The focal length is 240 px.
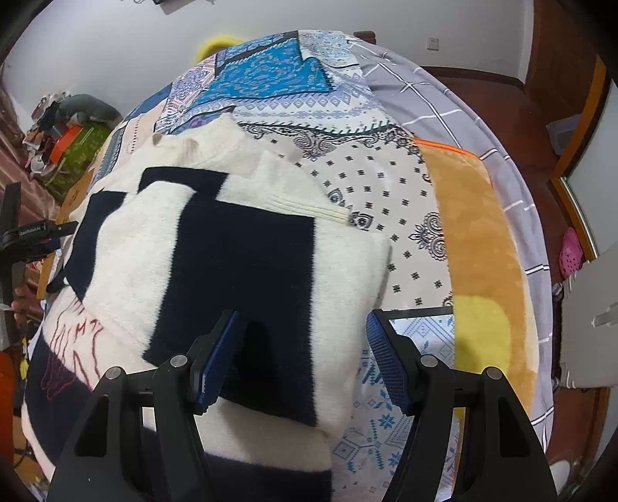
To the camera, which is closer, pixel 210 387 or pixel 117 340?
pixel 210 387

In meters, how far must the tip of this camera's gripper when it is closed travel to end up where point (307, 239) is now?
0.057

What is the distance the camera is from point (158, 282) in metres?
0.140

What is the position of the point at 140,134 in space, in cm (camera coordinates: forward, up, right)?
(48.1, 33.7, -44.6)

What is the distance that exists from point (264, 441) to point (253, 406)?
23 mm

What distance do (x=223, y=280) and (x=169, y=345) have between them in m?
0.054

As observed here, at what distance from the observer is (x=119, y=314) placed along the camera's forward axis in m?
0.127

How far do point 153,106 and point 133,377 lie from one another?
0.779 m

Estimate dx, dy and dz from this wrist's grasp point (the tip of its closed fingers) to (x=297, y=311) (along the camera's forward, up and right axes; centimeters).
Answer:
(1.0, 0.4, -0.3)

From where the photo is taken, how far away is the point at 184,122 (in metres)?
0.289

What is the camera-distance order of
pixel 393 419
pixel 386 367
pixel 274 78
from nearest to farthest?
pixel 386 367 < pixel 393 419 < pixel 274 78

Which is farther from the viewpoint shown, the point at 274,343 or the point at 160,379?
the point at 274,343

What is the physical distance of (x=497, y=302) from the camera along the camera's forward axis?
0.489 feet

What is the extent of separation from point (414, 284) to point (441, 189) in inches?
4.05

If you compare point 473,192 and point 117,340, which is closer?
point 117,340

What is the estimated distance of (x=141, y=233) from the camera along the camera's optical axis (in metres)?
0.155

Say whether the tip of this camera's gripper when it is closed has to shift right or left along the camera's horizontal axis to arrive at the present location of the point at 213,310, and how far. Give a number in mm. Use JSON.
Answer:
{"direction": "left", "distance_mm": 55}

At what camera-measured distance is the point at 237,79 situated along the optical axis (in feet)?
1.312

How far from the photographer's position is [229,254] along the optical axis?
0.150 metres

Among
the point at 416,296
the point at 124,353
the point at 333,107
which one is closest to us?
the point at 124,353

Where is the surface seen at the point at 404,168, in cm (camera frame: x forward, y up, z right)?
(21.7, 9.0, 10.5)

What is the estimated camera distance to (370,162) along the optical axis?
0.737 feet

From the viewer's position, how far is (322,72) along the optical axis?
1.008ft

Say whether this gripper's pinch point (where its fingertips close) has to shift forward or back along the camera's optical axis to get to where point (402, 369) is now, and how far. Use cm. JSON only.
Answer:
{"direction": "back", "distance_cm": 5.8}

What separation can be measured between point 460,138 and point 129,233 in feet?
1.302

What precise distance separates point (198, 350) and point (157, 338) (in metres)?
0.068

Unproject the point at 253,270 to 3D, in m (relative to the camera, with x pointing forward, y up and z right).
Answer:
(0.148, -0.009, -0.030)
